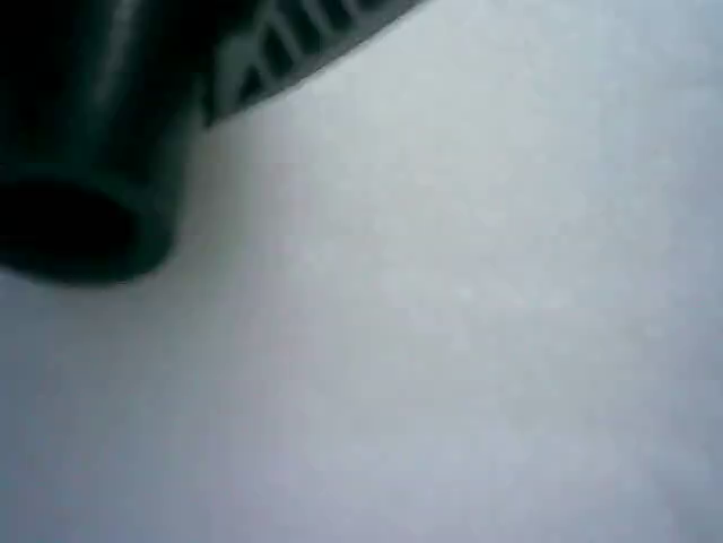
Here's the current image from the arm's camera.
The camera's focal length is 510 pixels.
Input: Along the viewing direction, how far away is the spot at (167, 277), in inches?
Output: roughly 5.0 in
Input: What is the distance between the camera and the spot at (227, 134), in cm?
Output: roughly 11.5 cm
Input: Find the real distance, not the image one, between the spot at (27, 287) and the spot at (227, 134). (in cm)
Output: roughly 6.3 cm
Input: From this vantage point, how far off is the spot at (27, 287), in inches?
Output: roughly 5.0 in
